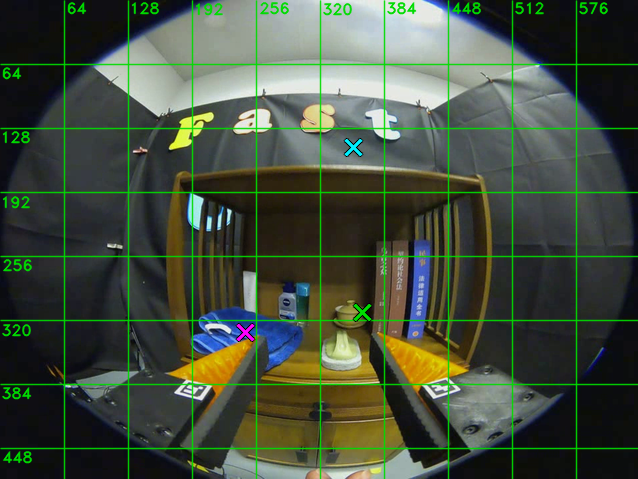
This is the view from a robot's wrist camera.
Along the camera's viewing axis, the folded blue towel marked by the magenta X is 36.3 cm out.
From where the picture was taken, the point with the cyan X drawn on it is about 112.1 cm away.
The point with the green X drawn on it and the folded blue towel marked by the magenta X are 32.0 cm apart.
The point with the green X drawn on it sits 55.0 cm from the camera.
